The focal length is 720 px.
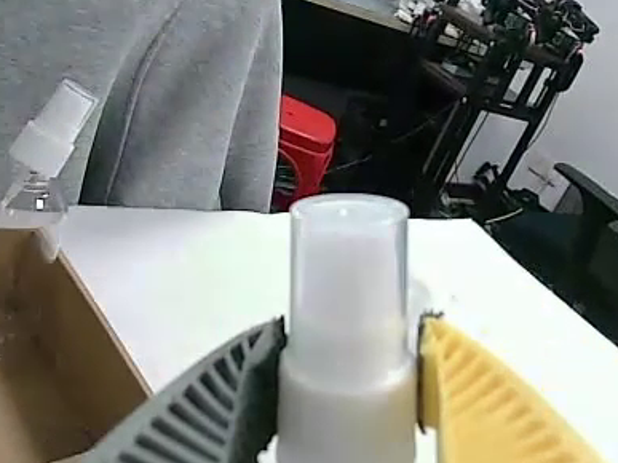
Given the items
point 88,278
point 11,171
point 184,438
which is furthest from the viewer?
point 88,278

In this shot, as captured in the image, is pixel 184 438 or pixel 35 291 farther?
pixel 35 291

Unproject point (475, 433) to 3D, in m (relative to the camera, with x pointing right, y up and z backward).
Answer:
(0.022, -0.027, -0.097)

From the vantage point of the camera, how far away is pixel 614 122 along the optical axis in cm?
263.7

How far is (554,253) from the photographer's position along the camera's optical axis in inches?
67.09

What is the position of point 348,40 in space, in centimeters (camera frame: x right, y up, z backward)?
(14.1, 68.0, -252.7)

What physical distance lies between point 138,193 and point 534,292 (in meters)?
0.381

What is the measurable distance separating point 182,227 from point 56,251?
181 millimetres

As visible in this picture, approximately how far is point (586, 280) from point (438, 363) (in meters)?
1.639

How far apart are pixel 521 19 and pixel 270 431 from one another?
2.312m

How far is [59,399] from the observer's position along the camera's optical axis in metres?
0.365

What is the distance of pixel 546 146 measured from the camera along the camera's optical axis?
2.866 m

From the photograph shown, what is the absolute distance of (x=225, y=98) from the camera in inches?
20.84

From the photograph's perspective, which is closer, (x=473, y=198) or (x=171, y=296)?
(x=171, y=296)

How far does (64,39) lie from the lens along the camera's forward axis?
440mm

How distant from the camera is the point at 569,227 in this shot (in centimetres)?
178.1

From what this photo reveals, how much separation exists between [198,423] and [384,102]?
251.0 cm

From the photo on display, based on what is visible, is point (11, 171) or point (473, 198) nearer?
point (11, 171)

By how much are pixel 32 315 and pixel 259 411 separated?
0.309 m

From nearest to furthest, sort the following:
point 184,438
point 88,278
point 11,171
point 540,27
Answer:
point 184,438 < point 11,171 < point 88,278 < point 540,27

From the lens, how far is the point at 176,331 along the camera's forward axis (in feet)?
1.468

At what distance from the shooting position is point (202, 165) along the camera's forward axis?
1.813ft

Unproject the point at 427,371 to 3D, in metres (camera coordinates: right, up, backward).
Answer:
(0.019, -0.022, -0.115)
